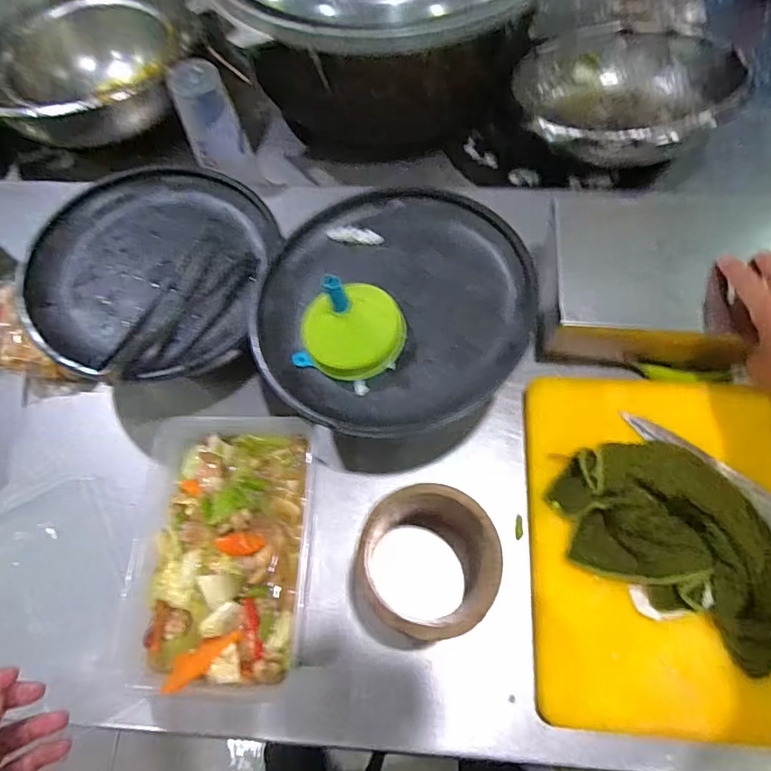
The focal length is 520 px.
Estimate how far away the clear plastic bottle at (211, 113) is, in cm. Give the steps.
Edge pixels: (191, 58), (241, 180)
Real size ≈ 16.6 cm
Apparent size = √((241 − 191)² + (180 − 58)²) = 132 px
Depth = focal length × real size / apparent size = 520 × 16.6 / 132 = 65.4 cm
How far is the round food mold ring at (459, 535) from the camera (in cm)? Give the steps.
Edge pixels: (427, 483), (427, 644)
Real size ≈ 12.8 cm
Apparent size = 644 − 483 = 161 px
Depth = focal length × real size / apparent size = 520 × 12.8 / 161 = 41.3 cm
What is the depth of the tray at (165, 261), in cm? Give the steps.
Edge pixels: (17, 271), (263, 271)
Real size ≈ 24.0 cm
Apparent size = 263 − 17 = 246 px
Depth = focal length × real size / apparent size = 520 × 24.0 / 246 = 50.7 cm
